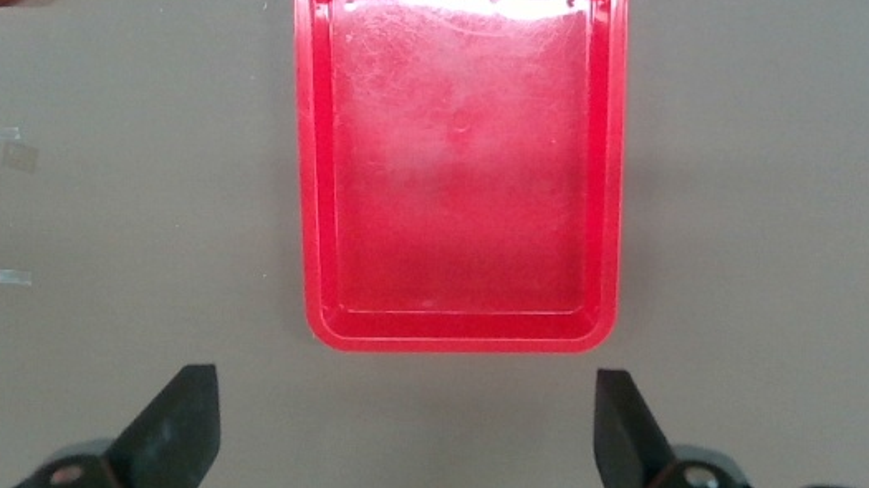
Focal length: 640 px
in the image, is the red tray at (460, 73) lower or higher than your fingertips Higher.
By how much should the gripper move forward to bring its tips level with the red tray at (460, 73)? 38.9 cm.
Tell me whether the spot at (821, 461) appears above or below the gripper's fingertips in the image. Below.
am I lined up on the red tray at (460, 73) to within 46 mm Nope.
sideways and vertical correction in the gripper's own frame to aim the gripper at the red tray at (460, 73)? Right by 1.8 cm, up by 8.0 cm.
